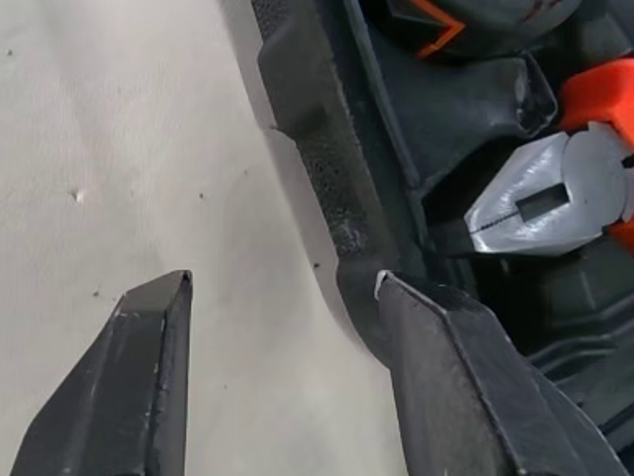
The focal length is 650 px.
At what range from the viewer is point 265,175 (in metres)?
0.123

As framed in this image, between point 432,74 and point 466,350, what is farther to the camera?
point 432,74

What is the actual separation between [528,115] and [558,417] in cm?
7.7

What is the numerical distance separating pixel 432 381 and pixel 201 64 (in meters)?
0.071

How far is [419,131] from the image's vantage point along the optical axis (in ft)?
0.382

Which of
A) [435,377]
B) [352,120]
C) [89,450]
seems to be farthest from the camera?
[352,120]

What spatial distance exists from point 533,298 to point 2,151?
0.102m

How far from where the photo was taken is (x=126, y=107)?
112 mm

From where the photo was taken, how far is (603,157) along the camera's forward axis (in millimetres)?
128

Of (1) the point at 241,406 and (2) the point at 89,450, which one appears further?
(1) the point at 241,406

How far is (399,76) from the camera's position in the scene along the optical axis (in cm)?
11.7

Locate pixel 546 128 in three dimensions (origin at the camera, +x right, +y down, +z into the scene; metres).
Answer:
(0.044, -0.021, 0.133)

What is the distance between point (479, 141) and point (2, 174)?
8.3cm

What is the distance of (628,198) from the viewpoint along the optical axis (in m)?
0.131

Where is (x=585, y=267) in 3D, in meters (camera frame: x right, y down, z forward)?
(0.051, 0.006, 0.131)

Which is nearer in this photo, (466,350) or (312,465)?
(466,350)

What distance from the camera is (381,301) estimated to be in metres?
0.112

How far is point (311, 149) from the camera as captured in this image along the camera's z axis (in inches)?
4.63

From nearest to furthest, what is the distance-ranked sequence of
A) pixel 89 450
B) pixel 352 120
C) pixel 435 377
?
pixel 89 450, pixel 435 377, pixel 352 120

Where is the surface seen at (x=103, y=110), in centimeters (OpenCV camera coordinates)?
(-3.7, -2.2, 11.0)

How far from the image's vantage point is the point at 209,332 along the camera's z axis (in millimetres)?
113

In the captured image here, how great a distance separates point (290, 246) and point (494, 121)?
0.044 metres

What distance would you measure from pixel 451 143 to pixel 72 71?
6.8 centimetres
